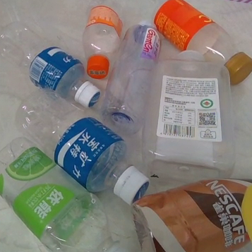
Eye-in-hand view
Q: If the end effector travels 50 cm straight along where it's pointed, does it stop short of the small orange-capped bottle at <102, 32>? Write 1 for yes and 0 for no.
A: 0
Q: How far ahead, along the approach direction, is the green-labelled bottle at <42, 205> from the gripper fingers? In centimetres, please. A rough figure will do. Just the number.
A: 10
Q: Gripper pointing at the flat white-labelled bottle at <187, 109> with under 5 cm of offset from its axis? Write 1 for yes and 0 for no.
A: 0
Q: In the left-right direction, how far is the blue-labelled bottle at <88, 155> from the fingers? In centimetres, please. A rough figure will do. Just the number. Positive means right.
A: -1
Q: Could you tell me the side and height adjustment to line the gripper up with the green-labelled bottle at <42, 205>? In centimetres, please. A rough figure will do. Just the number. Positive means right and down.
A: [-5, 11]
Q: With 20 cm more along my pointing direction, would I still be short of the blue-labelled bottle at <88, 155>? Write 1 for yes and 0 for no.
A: 0
